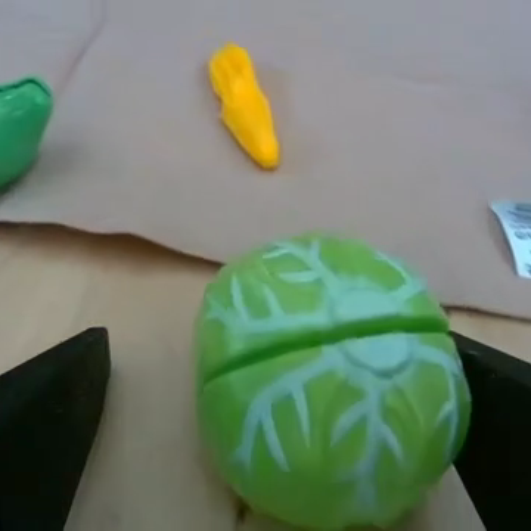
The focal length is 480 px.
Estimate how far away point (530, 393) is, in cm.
7.1
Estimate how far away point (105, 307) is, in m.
0.121
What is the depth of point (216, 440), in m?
0.079
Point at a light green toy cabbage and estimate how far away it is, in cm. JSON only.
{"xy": [332, 391], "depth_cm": 6.9}
